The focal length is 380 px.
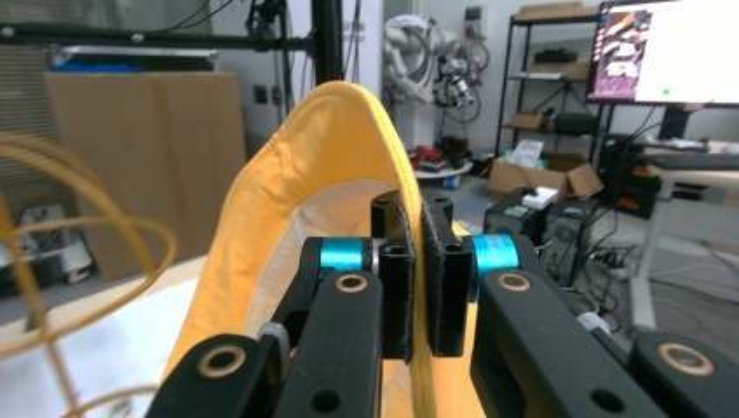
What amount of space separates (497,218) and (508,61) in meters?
1.89

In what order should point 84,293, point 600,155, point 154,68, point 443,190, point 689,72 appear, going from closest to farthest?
point 689,72, point 84,293, point 154,68, point 600,155, point 443,190

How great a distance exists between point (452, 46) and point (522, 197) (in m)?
1.98

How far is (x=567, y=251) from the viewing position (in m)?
1.61

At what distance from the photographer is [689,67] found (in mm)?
1286

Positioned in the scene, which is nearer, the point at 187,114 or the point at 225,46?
the point at 225,46

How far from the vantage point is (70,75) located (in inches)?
55.74

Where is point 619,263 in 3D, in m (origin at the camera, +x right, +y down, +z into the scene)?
(1.212, 0.270, 1.824)

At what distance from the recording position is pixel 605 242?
2077mm

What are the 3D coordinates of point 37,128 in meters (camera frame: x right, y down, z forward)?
(-1.646, -0.398, 1.864)

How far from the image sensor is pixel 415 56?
9.600 ft

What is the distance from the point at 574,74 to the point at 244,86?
226.4 centimetres

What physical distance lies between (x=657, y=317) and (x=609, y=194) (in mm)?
1197

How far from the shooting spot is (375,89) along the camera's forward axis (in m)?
2.50

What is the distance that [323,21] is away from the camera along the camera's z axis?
50.90 inches

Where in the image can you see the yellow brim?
(304, 164)

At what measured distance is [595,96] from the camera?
1.48 m

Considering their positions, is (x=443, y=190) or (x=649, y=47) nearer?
(x=649, y=47)
